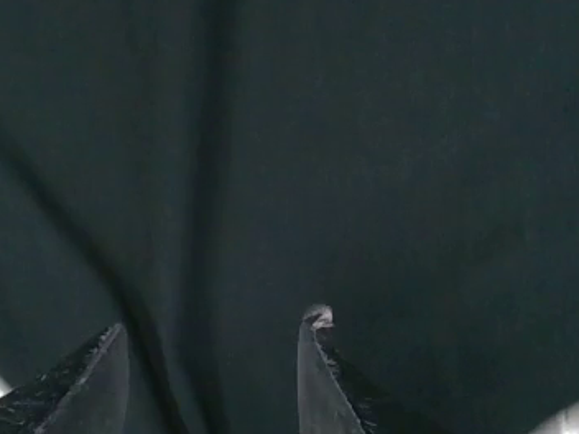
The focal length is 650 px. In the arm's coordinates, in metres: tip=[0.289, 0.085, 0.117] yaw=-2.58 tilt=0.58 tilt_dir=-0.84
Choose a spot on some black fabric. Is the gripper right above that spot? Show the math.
Black fabric: at (193, 109)
Going straight down, the gripper lands at: (253, 229)
Offset right in the picture ≈ -0.023 m
Offset up in the picture ≈ 0.045 m
Picture right, in the arm's axes = (cos(yaw), sin(yaw)) = (cos(-2.58), sin(-2.58)) = (-0.846, -0.533)
Picture up, in the arm's axes = (-sin(yaw), cos(yaw)) = (0.533, -0.846)
Move = offset right × picture right + offset up × picture up = -0.023 × (-0.846, -0.533) + 0.045 × (0.533, -0.846) = (0.043, -0.026) m
Goal = tip + move = (0.289, 0.085) + (0.043, -0.026) = (0.332, 0.059) m
Length of the move = √(0.043² + (-0.026)²) = 0.050 m
Lined up (within 0.02 m)? 0.050 ≥ 0.02, so no
